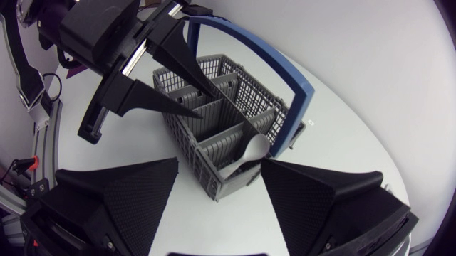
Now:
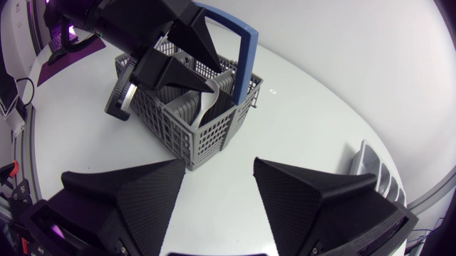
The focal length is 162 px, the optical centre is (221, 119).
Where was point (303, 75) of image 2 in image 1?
[341, 105]
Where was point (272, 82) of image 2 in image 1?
[312, 113]
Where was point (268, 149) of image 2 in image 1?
hidden
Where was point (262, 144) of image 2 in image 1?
hidden
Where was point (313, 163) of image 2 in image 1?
hidden
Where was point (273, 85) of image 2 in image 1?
[312, 116]
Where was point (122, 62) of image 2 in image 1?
[161, 77]
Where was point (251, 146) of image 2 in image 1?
hidden
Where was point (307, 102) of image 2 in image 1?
[342, 137]
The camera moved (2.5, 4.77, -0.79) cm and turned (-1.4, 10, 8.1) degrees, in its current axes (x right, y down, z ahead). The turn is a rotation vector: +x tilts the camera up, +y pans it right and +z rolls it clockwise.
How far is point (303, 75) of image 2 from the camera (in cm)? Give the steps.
In image 1: (341, 105)
Lens distortion: too large to triangulate
Depth by eye ≈ 54.7 cm
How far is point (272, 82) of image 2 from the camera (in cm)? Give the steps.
In image 1: (312, 113)
Lens distortion: too large to triangulate
Depth by eye ≈ 46.3 cm
